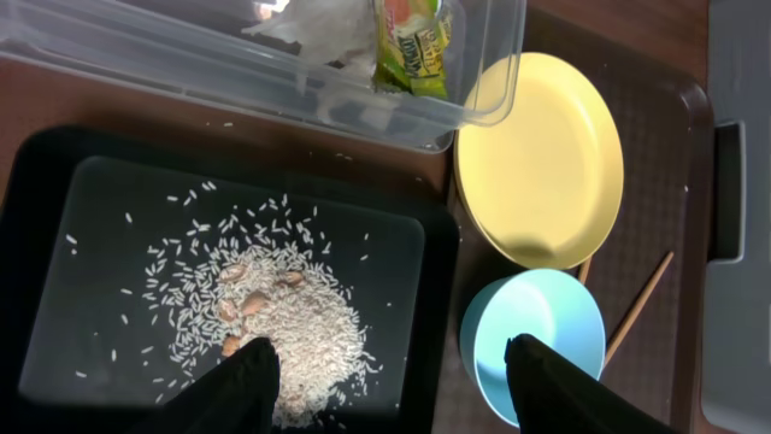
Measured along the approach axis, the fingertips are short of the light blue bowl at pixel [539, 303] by 198 millimetres.
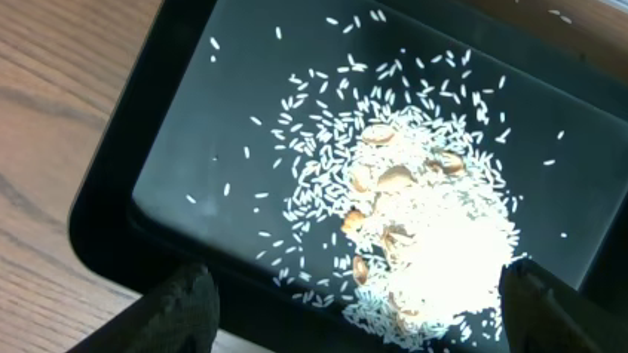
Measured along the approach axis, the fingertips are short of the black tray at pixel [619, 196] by 150 millimetres.
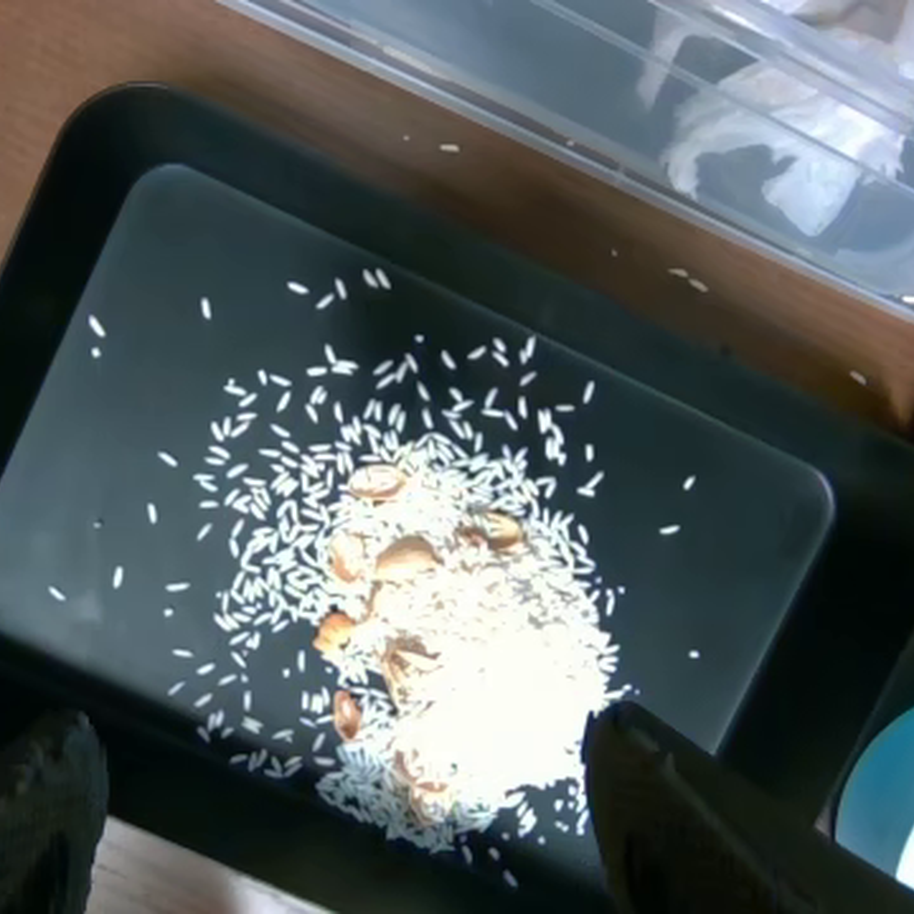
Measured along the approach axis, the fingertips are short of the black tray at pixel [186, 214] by 189 millimetres.
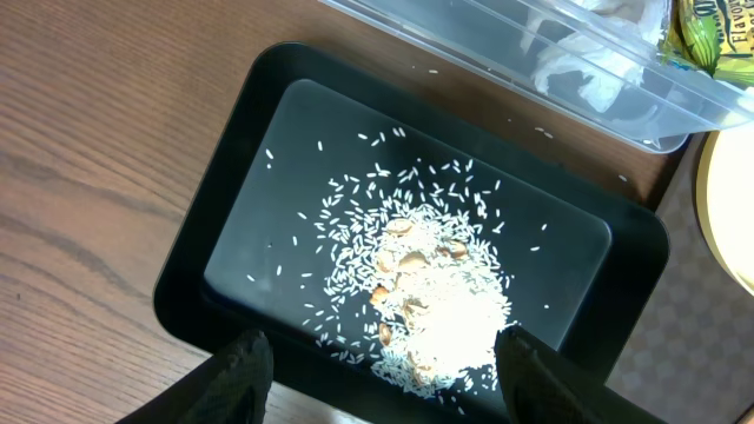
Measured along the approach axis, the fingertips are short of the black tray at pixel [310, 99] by 189 millimetres.
